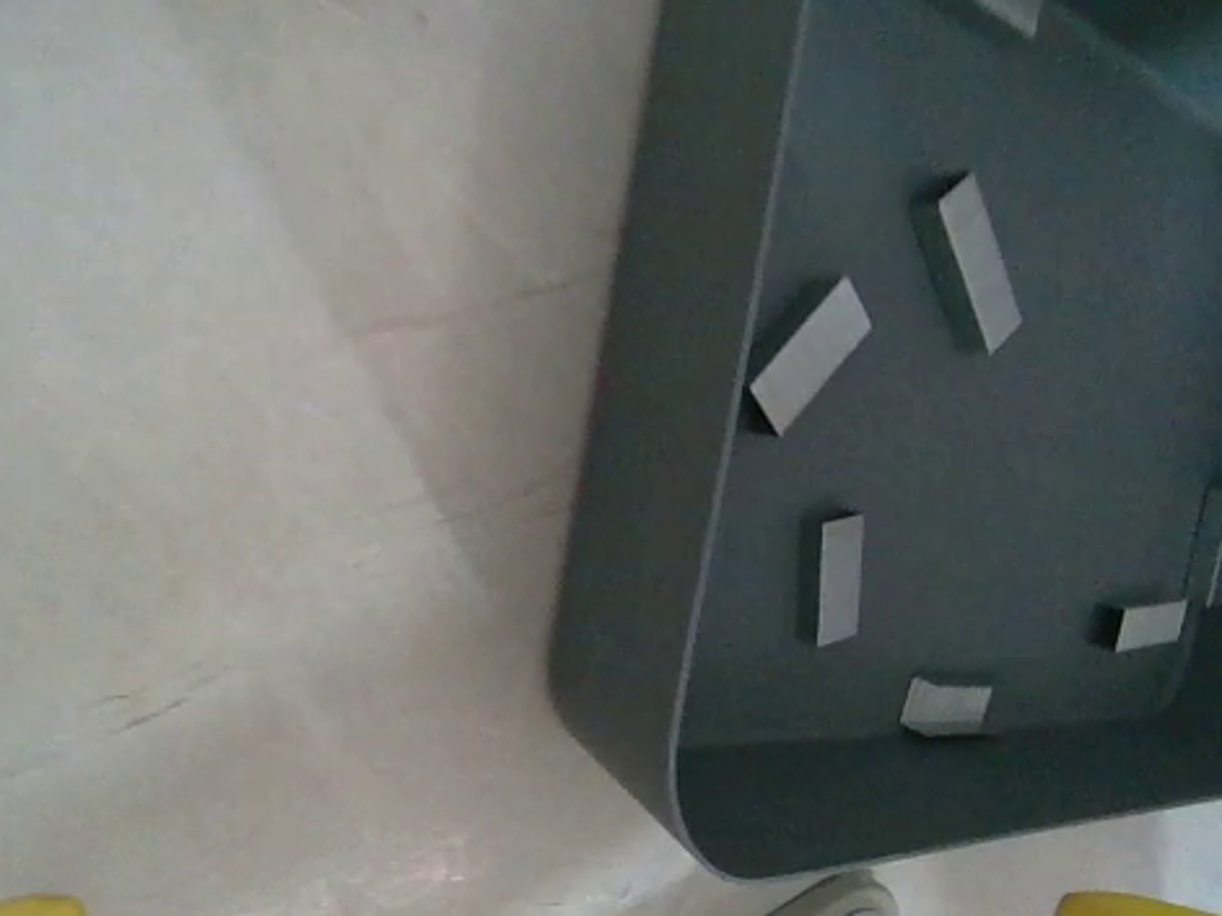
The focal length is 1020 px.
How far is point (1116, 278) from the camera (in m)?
0.261
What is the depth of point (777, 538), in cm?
20.9
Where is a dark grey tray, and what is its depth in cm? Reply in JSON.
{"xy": [1028, 483], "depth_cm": 25.7}
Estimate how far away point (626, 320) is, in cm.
16.7
